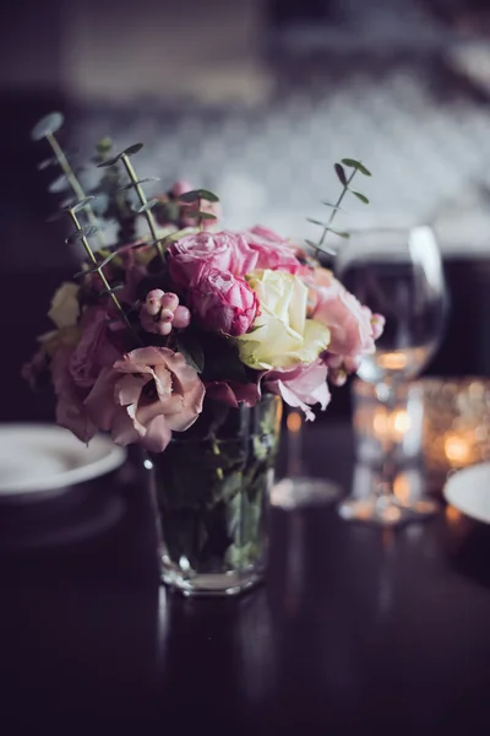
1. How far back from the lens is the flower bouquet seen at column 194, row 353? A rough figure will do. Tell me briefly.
The flower bouquet seen at column 194, row 353 sits 0.82 m from the camera.
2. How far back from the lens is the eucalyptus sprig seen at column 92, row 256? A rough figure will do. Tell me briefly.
The eucalyptus sprig seen at column 92, row 256 sits 0.82 m from the camera.
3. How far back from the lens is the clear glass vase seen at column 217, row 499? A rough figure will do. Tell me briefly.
The clear glass vase seen at column 217, row 499 sits 0.89 m from the camera.
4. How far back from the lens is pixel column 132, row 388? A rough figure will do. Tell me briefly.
Pixel column 132, row 388 sits 0.82 m from the camera.
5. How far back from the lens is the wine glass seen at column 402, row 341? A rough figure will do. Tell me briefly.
The wine glass seen at column 402, row 341 sits 1.07 m from the camera.
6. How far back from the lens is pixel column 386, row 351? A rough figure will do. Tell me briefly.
Pixel column 386, row 351 sits 1.08 m from the camera.
